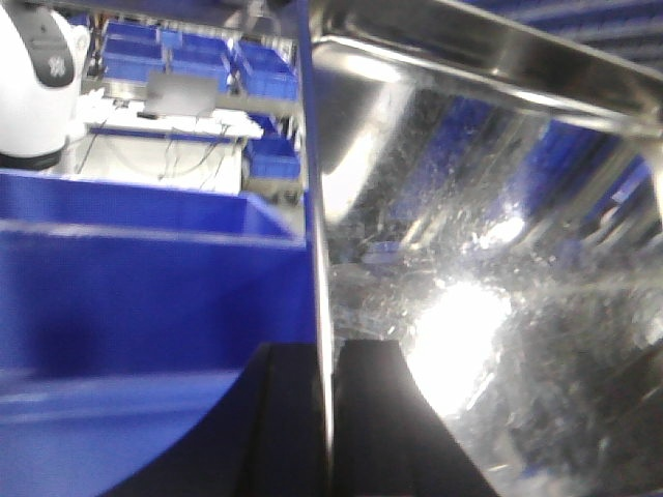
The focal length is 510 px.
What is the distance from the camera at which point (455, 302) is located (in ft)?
0.716

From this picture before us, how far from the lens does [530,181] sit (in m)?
0.254

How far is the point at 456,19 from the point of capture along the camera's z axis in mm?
245

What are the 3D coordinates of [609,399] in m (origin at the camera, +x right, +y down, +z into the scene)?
(0.129, 0.076, 0.229)

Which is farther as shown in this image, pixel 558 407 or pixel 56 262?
pixel 56 262

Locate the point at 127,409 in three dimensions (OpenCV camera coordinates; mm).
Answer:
(-116, 109, 309)

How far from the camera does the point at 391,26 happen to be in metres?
0.235

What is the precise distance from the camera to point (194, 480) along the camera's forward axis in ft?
0.227

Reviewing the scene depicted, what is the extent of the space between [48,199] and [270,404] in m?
0.783

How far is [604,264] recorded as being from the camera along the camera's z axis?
0.835 feet

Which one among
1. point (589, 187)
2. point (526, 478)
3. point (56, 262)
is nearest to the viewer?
point (526, 478)

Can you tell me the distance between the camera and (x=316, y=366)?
0.339 ft

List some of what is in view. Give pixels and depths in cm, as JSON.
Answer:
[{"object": "blue crate", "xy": [136, 281], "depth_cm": 56.3}, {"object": "silver tray", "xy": [497, 260], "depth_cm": 23.0}]

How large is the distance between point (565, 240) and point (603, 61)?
116mm

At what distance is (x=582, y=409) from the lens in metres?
0.220

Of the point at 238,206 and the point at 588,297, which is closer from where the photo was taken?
the point at 588,297

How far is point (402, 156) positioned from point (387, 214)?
2.9 centimetres

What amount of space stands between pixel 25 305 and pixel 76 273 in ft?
0.185
